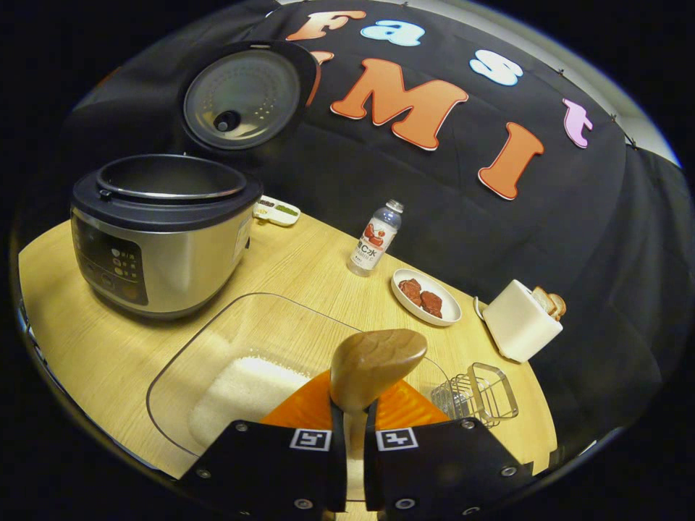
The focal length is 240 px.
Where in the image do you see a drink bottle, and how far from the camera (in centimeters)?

column 376, row 239, 47.6 cm

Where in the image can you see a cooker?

column 162, row 231

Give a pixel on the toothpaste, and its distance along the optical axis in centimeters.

Toothpaste not found.

